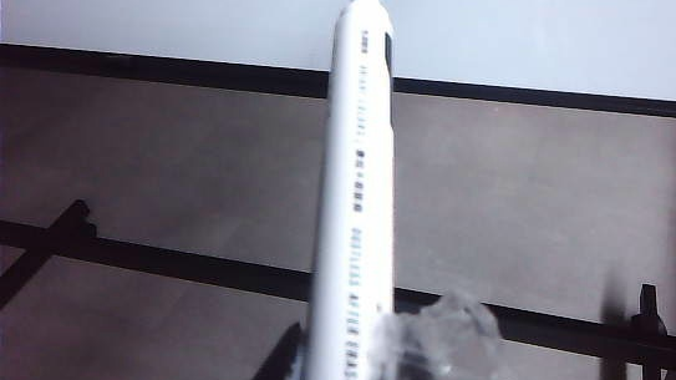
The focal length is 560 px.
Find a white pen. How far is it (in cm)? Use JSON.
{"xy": [352, 269], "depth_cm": 9.7}
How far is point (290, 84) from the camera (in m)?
0.553
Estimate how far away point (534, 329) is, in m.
0.702
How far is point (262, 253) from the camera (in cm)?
126.0
